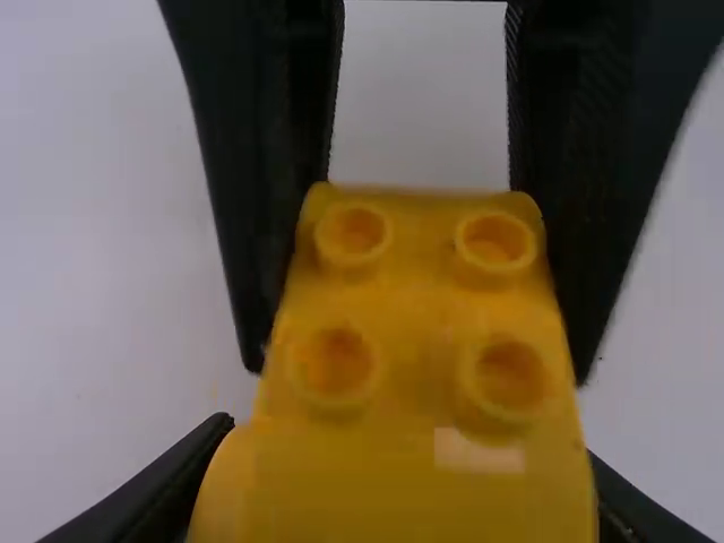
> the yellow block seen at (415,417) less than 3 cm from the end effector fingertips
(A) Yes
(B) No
(B) No
